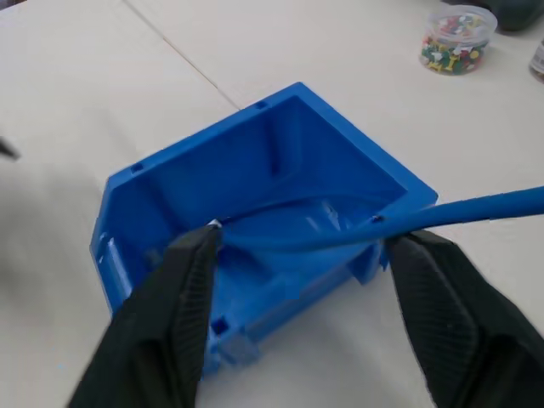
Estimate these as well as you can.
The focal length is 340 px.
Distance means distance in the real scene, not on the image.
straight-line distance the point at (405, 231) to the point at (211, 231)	5.1 centimeters
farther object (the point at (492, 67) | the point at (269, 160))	The point at (492, 67)
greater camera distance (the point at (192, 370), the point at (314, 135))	The point at (314, 135)
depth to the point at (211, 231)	9.4 centimeters
